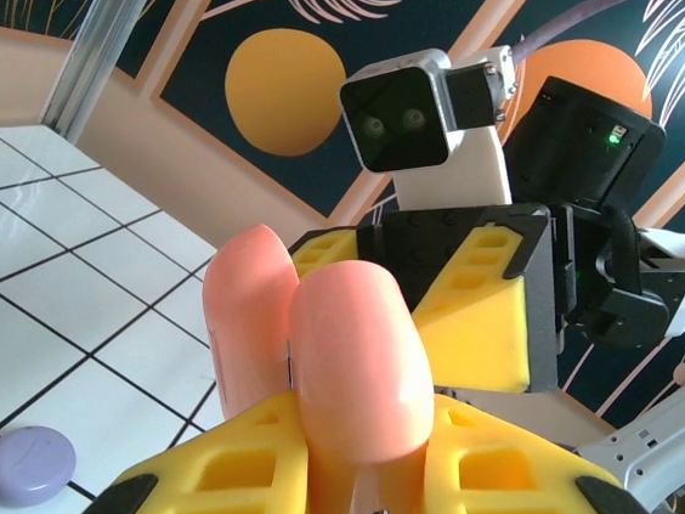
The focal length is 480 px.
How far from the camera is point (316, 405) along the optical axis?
71 mm

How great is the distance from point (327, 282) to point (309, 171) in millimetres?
649

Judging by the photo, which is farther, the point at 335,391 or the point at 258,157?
the point at 258,157

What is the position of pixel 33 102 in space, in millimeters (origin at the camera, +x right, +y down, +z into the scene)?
(-430, -215, 672)

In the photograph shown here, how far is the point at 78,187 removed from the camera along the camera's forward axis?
59.7cm

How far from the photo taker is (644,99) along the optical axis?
624 millimetres

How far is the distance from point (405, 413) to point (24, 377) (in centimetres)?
38.6

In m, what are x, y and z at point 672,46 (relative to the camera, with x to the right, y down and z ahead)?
(0.429, -0.273, 0.600)

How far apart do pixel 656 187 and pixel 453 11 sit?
14.77 inches

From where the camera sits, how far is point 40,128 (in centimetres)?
65.6

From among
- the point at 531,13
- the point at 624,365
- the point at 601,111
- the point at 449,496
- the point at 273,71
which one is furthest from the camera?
the point at 624,365

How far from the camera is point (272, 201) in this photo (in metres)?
0.734

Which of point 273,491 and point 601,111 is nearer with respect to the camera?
point 273,491

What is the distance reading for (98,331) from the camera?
17.23 inches

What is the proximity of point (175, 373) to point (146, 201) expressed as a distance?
310mm

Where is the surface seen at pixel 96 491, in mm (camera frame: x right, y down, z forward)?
(-165, 157, 328)

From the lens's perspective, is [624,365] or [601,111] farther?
[624,365]

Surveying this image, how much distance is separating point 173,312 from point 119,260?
0.086 meters

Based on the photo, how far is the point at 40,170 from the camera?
0.577 m

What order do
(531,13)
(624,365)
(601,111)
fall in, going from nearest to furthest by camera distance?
1. (601,111)
2. (531,13)
3. (624,365)

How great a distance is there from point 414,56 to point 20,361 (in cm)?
36.3

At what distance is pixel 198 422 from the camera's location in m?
0.426

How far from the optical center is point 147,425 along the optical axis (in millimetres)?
391
